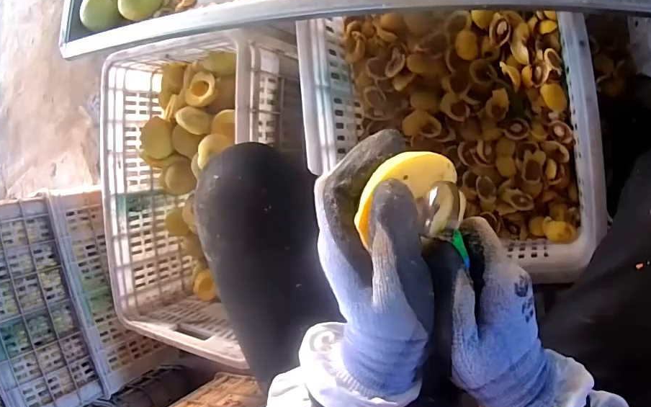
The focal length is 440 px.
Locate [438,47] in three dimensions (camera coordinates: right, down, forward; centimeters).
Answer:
(14.9, -20.9, 55.3)

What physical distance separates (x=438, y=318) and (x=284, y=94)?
54.7 cm

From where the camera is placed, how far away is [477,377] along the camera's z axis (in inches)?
9.47

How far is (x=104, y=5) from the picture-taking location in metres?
0.494

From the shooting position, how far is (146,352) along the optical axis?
104.2 cm

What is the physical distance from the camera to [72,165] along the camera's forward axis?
4.091 ft

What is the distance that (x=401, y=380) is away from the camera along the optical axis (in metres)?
0.265

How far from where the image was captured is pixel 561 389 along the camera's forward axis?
0.243 meters

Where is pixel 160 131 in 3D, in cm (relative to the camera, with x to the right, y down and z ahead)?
(-31.0, -13.0, 78.1)

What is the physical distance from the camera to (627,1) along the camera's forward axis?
0.230 m

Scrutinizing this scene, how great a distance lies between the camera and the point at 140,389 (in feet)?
3.406

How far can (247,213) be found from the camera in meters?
0.409

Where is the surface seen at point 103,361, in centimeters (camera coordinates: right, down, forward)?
(-52.9, 37.4, 89.9)
